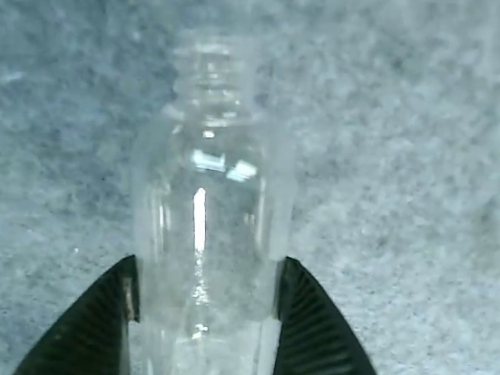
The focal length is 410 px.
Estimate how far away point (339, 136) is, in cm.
11.6
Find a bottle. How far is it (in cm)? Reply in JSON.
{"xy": [214, 176], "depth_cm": 11.6}
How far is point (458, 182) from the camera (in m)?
0.120
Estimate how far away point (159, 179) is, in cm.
11.8
